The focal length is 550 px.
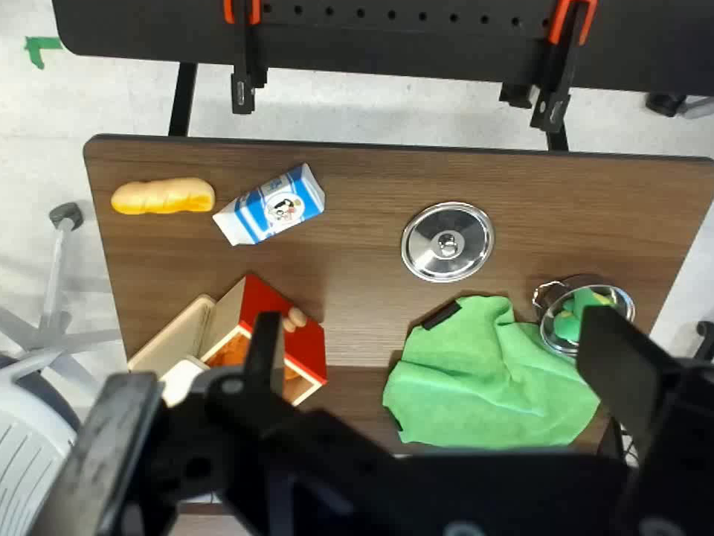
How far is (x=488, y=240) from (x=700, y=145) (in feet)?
3.06

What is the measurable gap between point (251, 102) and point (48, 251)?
3.785 ft

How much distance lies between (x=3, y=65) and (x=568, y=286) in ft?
3.92

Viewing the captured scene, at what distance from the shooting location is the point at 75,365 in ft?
4.42

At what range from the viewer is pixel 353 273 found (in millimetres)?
602

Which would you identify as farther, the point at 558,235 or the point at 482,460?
the point at 558,235

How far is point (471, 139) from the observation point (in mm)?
1193

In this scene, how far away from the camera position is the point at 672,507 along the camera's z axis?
7.5 cm

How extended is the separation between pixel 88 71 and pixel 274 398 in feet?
4.10

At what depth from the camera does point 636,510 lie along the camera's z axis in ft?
0.24

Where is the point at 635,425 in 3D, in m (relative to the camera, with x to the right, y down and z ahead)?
(0.068, 0.039, 0.135)

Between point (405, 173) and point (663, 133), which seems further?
point (663, 133)

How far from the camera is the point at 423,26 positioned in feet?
1.51

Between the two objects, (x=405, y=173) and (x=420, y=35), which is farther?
(x=405, y=173)

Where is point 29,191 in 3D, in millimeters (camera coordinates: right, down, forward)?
(-785, -183, 1290)

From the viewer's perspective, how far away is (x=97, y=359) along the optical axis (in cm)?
155.1

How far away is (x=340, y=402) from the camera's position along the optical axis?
2.336 feet

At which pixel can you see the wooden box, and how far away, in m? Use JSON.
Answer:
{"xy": [174, 341], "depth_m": 0.608}
